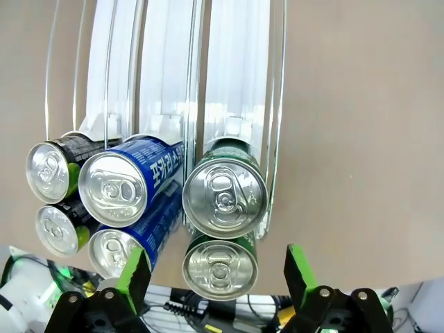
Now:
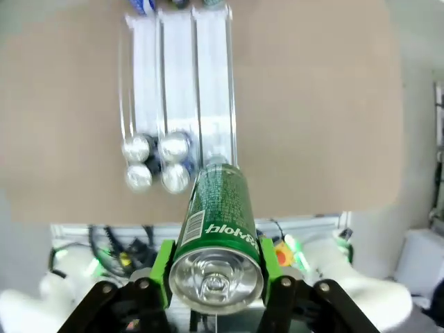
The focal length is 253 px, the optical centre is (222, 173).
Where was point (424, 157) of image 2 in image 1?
out of view
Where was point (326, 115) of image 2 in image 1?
[427, 134]
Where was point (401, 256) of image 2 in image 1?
[419, 289]
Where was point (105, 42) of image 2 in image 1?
out of view
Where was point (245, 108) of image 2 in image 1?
[298, 98]
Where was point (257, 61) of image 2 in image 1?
[328, 13]
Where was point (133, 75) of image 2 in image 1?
[92, 21]
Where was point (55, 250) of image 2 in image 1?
[13, 261]
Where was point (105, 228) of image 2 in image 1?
hidden
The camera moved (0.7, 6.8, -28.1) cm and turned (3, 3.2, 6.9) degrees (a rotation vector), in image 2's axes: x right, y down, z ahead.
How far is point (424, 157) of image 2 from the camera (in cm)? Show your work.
Match in image 1: out of view, so can't triangulate
Depth by eye: about 152.7 cm
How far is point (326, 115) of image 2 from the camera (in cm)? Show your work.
Match in image 1: (427, 134)
Lens distortion: too large to triangulate
Depth by eye: about 55.9 cm
